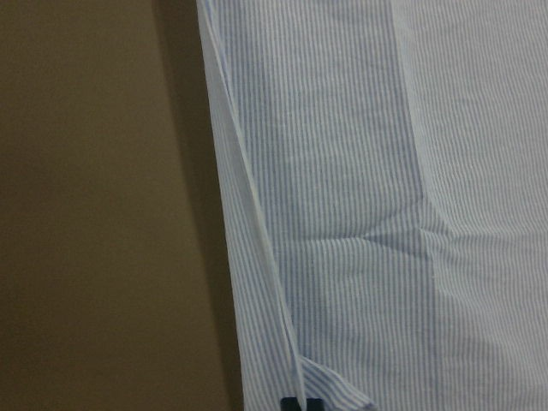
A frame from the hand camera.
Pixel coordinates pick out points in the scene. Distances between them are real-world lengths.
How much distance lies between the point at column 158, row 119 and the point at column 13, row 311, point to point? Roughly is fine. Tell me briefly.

Roughly 10 centimetres in a straight line.

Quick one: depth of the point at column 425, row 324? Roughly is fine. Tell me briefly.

Around 19 centimetres.

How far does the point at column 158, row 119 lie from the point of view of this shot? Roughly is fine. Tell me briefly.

Maybe 19 centimetres.

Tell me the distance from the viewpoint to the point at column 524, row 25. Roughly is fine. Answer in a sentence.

It's 25 centimetres away.

